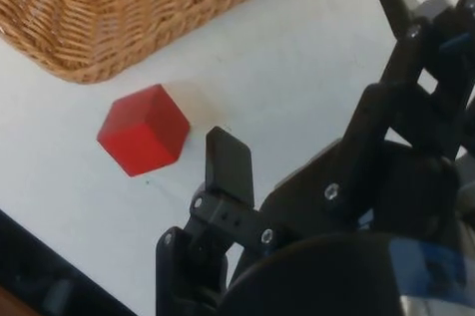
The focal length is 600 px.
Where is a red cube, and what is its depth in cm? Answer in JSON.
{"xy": [144, 132], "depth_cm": 46.6}
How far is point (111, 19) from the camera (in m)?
0.431
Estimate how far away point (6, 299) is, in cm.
84.1
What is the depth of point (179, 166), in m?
0.560
